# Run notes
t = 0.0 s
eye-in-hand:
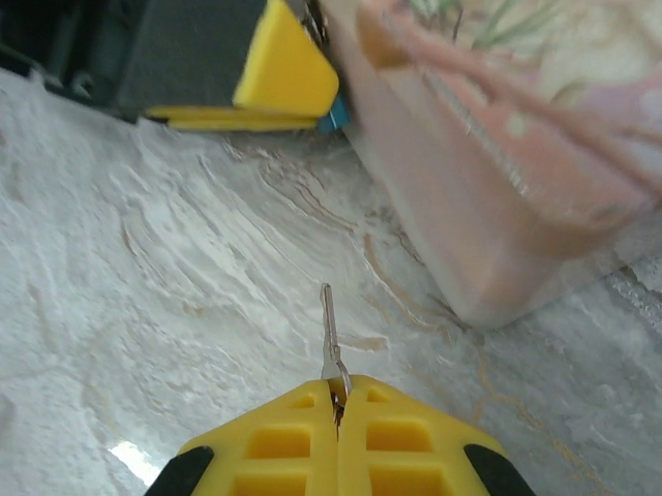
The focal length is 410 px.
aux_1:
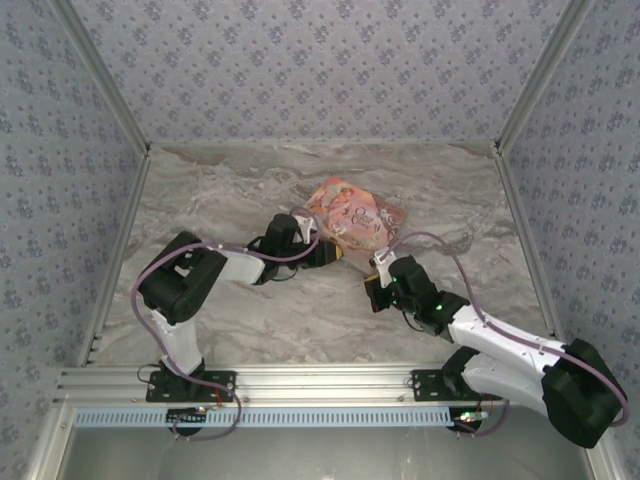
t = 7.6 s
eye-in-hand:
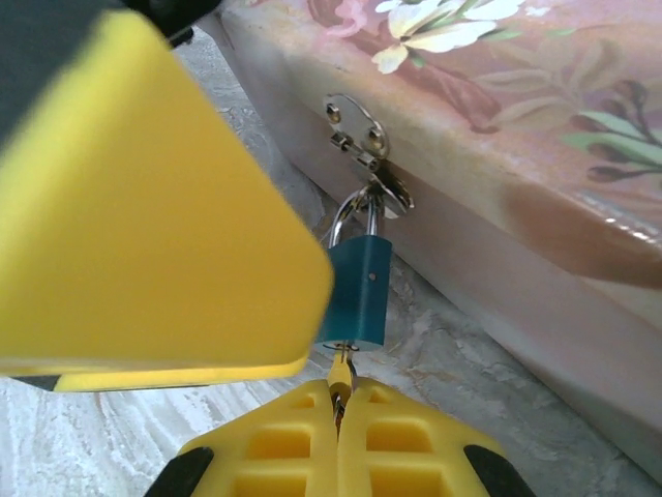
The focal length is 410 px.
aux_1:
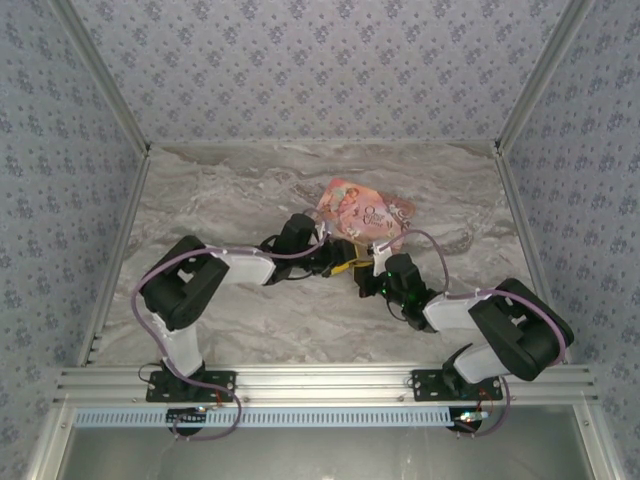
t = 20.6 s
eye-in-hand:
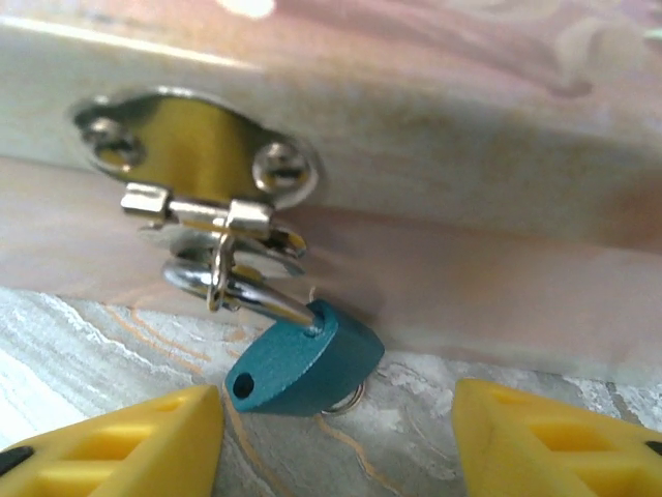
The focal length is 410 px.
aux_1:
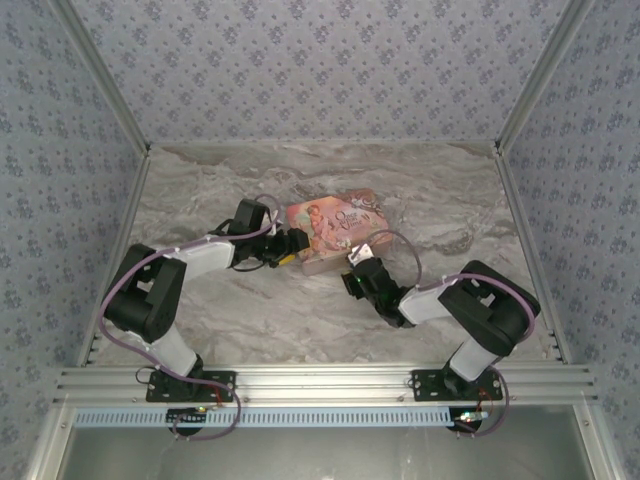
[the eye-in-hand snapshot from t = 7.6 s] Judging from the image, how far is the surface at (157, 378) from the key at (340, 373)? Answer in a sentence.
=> Going straight from the surface at (157, 378) to the key at (340, 373) covers 4 centimetres.
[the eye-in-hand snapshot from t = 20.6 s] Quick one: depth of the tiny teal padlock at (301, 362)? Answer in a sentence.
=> Judging by eye, the tiny teal padlock at (301, 362) is 7 centimetres from the camera.
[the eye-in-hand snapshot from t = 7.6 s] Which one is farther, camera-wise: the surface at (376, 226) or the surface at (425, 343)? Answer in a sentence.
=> Between the surface at (376, 226) and the surface at (425, 343), the greater distance from the camera belongs to the surface at (425, 343).
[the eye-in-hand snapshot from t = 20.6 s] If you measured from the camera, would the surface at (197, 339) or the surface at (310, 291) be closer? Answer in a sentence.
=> Of the surface at (197, 339) and the surface at (310, 291), the one in front from the camera's view is the surface at (310, 291).
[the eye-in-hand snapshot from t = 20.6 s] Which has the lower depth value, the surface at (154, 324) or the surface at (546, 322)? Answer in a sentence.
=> Of the two, the surface at (154, 324) and the surface at (546, 322), the one nearest the camera is the surface at (546, 322).
